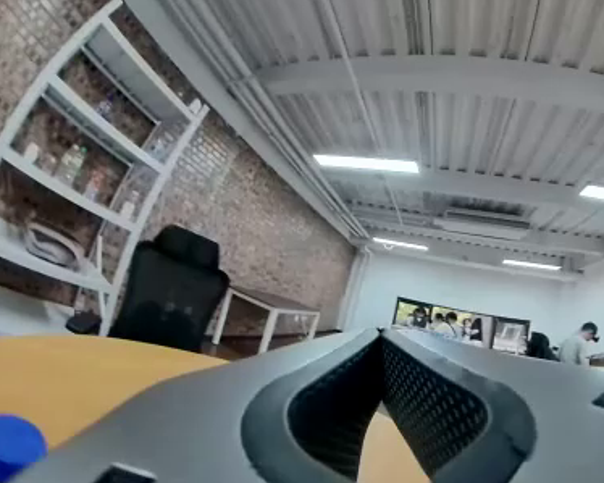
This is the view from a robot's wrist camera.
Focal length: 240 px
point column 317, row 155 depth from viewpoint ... 245.3 cm
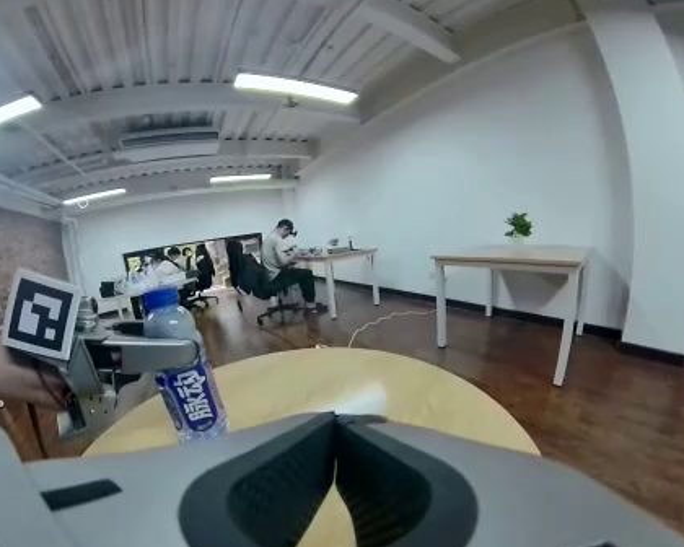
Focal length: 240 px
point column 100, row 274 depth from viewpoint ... 374.7 cm
